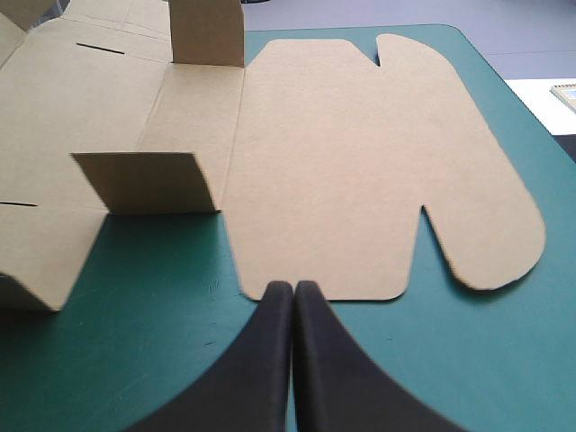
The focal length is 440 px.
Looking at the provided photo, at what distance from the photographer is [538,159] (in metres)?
0.46

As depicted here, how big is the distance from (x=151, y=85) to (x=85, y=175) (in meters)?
0.24

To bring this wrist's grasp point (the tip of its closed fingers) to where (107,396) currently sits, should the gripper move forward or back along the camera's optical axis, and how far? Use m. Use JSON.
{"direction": "forward", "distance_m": 0.151}

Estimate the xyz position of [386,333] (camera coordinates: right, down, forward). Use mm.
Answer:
(68, 95, 307)

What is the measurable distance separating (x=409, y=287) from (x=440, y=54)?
429 mm

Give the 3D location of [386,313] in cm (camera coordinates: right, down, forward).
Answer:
(7.1, 8.5, 31.9)

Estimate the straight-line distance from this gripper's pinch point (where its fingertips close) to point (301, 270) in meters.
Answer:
0.23

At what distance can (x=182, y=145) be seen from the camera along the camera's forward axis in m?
0.47

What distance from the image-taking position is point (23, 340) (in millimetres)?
301

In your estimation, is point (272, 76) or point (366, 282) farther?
point (272, 76)

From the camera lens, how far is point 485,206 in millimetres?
404

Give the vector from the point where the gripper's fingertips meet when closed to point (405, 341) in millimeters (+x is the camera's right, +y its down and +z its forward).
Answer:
(79, 67, 180)

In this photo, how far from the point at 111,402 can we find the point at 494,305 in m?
0.27

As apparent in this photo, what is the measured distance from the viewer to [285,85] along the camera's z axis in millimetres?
568

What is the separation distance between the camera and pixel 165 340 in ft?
0.99

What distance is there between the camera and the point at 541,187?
42.5 centimetres

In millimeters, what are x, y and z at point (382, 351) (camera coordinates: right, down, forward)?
(63, 104, 297)

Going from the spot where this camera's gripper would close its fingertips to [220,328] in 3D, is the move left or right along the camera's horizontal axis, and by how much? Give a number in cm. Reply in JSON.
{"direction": "left", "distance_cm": 4.8}

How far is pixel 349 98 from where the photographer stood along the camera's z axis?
0.55m

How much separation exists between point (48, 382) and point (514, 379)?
293 millimetres

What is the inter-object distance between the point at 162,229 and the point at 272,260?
100mm

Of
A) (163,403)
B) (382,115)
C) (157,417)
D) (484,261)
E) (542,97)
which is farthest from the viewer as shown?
(542,97)

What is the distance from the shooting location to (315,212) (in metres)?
0.40

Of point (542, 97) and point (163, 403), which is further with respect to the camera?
point (542, 97)

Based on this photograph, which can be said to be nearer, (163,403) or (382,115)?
(163,403)

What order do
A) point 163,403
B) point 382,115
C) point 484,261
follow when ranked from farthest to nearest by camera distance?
1. point 382,115
2. point 484,261
3. point 163,403

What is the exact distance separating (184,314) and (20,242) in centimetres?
15.0
